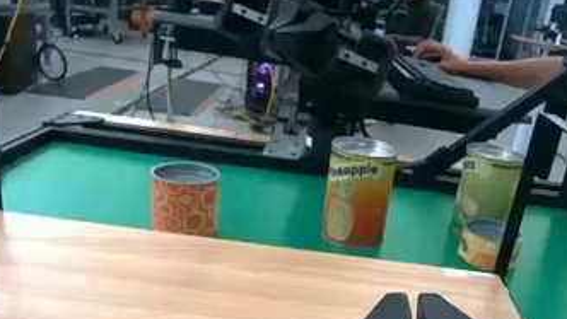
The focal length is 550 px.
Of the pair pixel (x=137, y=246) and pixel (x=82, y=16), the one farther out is pixel (x=82, y=16).
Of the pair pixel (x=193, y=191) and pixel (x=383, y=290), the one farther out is pixel (x=193, y=191).
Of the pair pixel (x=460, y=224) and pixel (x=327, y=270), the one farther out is pixel (x=460, y=224).
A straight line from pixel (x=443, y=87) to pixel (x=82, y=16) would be 505.3 cm long.
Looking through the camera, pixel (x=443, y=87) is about 110.8 cm away.
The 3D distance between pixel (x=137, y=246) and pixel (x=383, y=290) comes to 18.3 cm.
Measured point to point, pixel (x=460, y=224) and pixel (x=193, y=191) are 30.0 cm apart.
